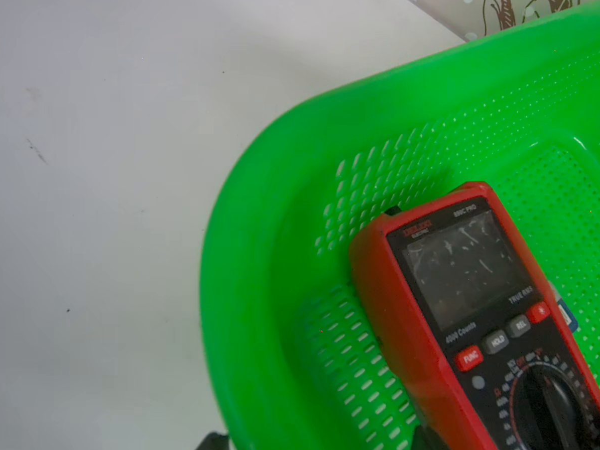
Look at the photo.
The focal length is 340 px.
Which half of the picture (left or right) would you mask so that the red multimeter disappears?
Right.
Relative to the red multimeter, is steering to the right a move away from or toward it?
Toward.
